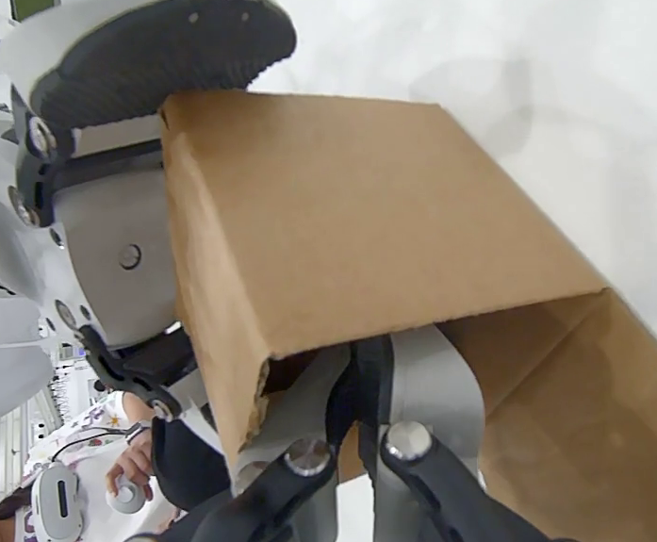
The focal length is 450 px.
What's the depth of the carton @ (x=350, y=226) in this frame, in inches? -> Around 3.8 in
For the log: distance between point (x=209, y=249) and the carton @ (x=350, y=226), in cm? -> Around 2.9 cm
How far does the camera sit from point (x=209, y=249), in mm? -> Around 97 mm
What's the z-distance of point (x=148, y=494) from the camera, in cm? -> Around 76.4 cm
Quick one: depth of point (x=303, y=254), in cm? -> Around 8.7 cm
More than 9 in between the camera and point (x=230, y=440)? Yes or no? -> No
